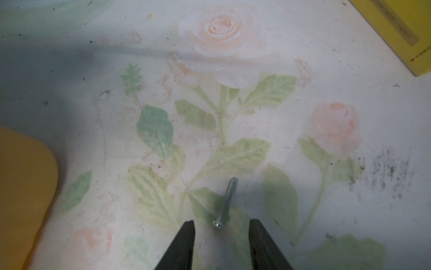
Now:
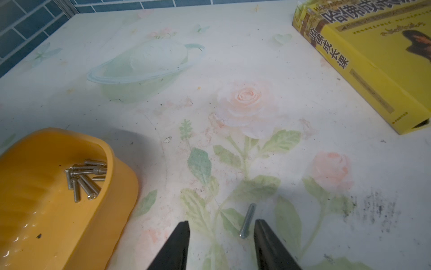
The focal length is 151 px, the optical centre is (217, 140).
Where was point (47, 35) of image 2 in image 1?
out of view
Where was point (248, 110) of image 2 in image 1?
[224, 48]
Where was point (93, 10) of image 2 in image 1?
out of view
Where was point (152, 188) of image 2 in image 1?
[84, 169]
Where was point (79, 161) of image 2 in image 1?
out of view
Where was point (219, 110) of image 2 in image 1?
[183, 49]
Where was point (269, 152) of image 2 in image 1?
[254, 106]
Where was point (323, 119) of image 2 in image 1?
[325, 59]
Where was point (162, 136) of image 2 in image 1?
[95, 90]
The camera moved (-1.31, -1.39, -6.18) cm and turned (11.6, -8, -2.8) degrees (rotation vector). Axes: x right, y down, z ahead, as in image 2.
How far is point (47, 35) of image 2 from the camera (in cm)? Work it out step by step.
Same point in image 1: out of view, so can't triangulate
Depth by eye ≈ 52.1 cm
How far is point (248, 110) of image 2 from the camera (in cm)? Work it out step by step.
Same point in image 1: (224, 48)
Lens distortion: small, but non-square pixels can throw off triangulation
Depth by eye ≈ 23.9 cm
